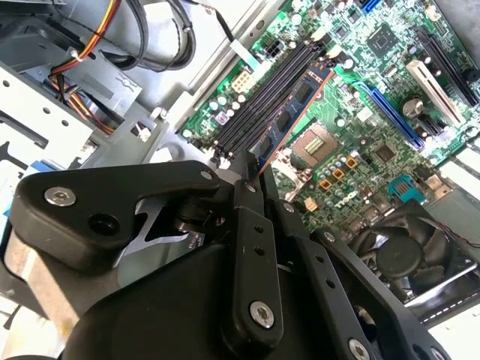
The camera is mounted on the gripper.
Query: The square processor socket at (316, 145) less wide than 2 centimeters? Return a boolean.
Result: False
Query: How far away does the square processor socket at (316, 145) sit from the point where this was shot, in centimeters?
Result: Approximately 32 centimeters.
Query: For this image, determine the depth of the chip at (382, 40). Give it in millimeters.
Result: The chip at (382, 40) sits about 270 millimeters away.
